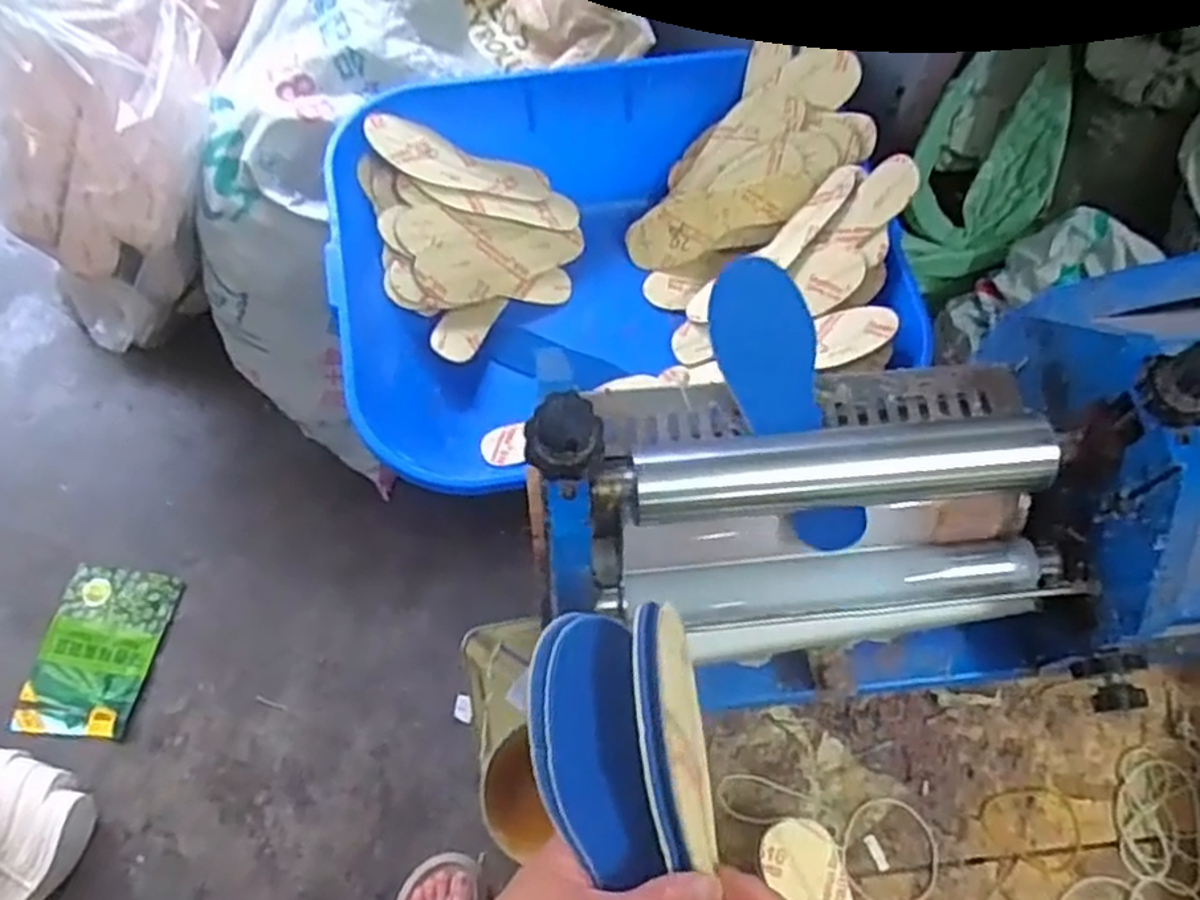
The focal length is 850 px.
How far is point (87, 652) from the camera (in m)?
1.304
